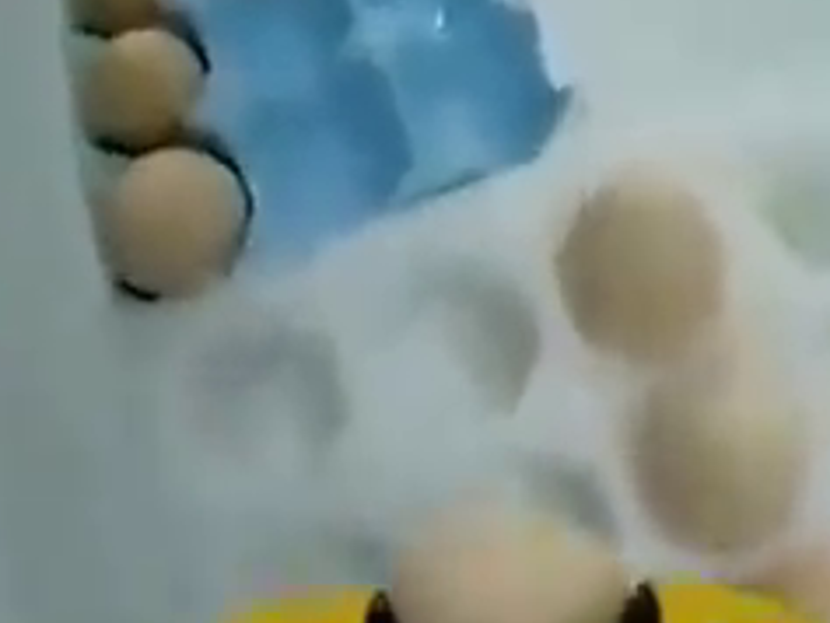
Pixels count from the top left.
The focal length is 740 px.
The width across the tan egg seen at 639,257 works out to 4.3 cm.
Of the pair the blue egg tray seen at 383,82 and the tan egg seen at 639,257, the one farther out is the blue egg tray.
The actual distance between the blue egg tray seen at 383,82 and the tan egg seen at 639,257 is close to 8.7 cm.
